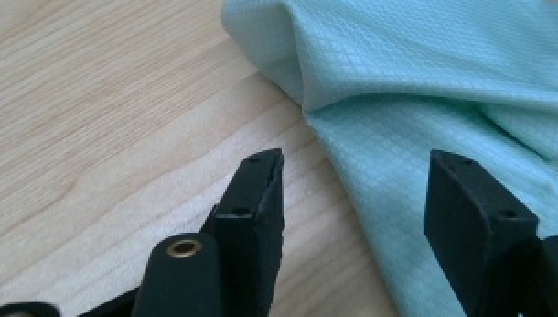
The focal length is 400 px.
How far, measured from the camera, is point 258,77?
0.525ft

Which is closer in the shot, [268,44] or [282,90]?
[268,44]

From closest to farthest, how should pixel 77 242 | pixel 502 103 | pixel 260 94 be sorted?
pixel 502 103
pixel 77 242
pixel 260 94

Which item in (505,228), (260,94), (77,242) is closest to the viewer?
(505,228)

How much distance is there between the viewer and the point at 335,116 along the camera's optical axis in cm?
12.2

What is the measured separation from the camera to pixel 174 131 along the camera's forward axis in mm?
151

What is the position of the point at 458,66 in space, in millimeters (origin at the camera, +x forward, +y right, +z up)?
(111, 52, 27)

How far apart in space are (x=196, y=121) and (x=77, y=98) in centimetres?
4.8

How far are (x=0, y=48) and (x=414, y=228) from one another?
0.177 m

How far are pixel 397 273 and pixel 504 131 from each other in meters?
0.063

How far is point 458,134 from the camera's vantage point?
11.6 centimetres

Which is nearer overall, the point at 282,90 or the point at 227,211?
the point at 227,211

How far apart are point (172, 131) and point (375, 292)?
3.58 inches

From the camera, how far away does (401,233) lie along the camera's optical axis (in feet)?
0.345

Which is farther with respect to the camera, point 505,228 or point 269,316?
point 269,316

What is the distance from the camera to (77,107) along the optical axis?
6.22 inches

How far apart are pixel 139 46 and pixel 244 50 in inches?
1.94

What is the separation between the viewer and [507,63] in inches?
5.65

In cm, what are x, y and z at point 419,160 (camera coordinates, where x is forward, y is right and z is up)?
(11.5, 4.2, -0.1)

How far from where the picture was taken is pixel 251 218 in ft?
0.237

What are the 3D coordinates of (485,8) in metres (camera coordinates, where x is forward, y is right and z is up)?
(0.164, 0.090, 0.065)

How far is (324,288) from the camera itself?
0.121m

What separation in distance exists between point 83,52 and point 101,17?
0.020 m
